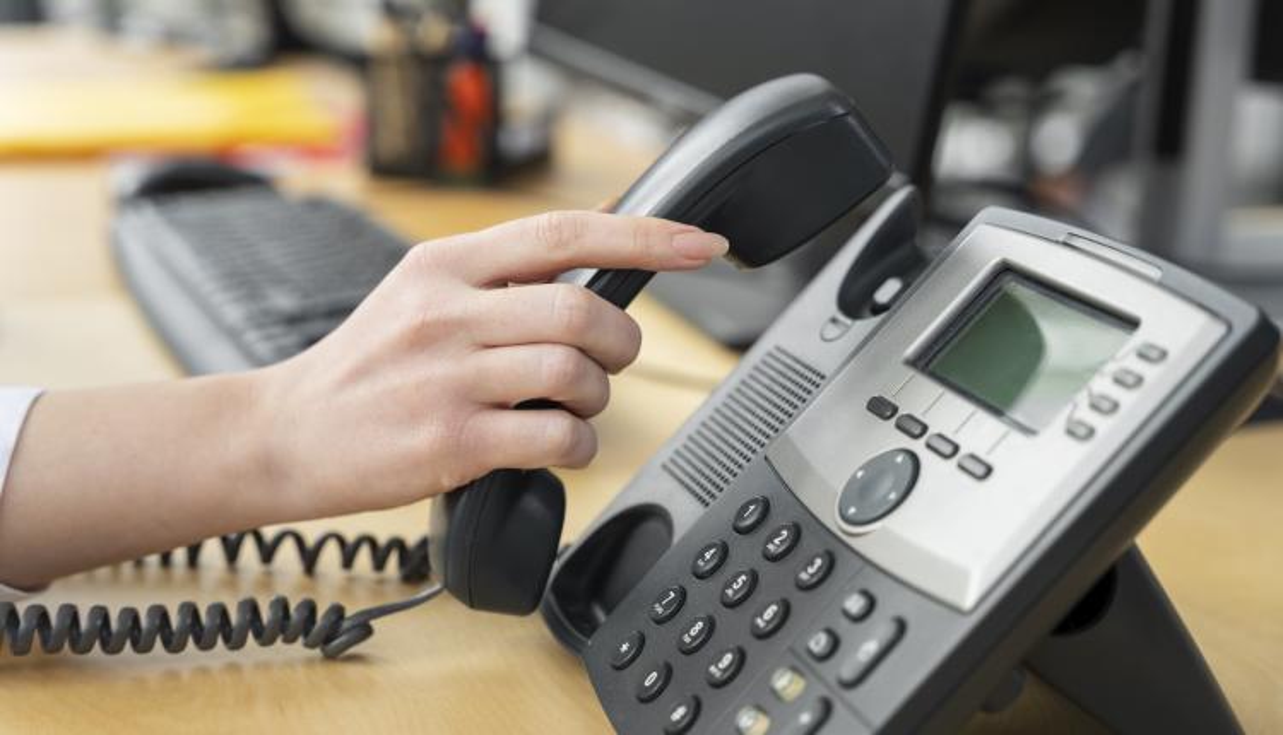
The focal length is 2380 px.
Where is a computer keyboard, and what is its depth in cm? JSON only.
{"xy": [247, 269], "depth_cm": 127.1}
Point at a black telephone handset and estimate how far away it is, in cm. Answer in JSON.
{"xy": [712, 188], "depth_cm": 84.2}
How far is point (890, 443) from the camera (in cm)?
77.1
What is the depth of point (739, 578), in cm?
77.8
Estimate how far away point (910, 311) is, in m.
0.81
